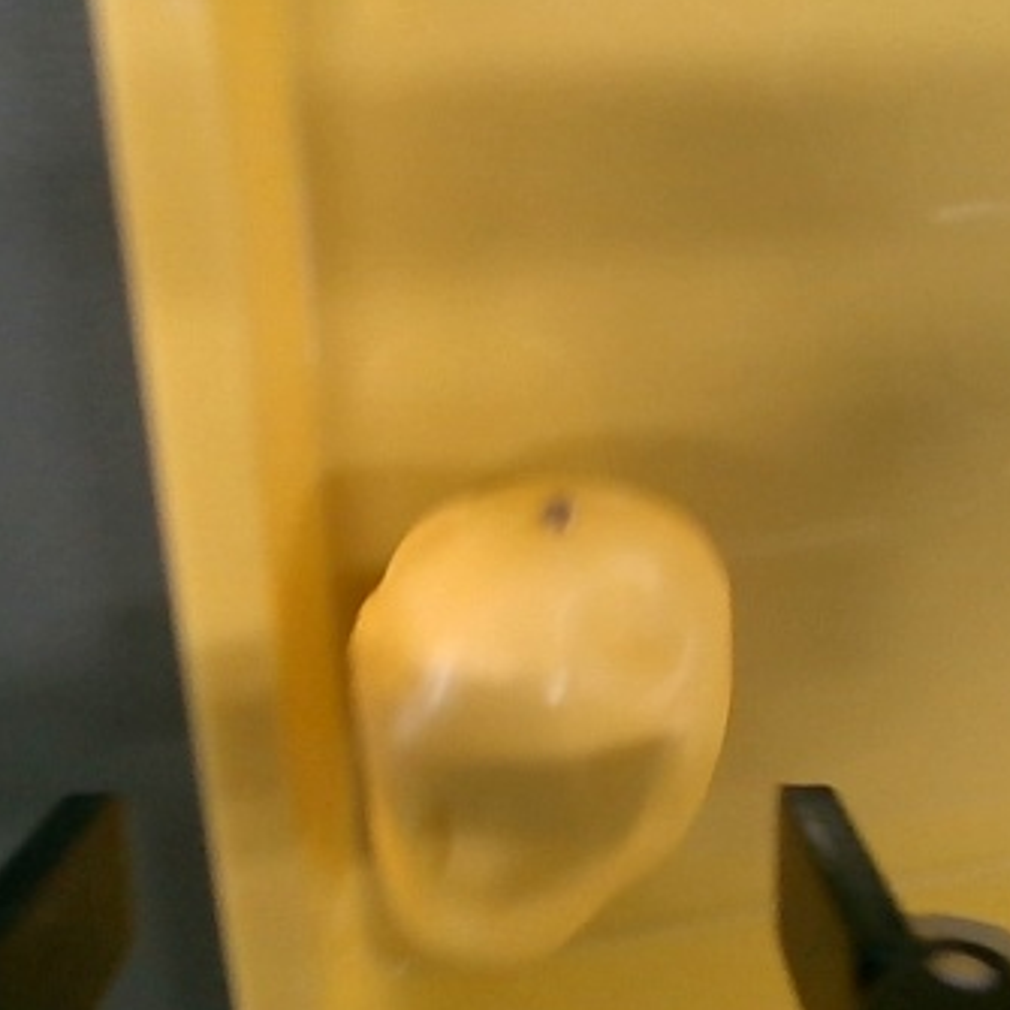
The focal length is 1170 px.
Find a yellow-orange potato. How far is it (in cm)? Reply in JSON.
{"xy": [535, 703], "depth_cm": 19.7}
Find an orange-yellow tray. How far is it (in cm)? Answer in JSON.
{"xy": [1002, 236], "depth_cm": 21.7}
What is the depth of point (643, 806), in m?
0.211
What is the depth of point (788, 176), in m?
0.204
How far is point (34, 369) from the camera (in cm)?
19.1
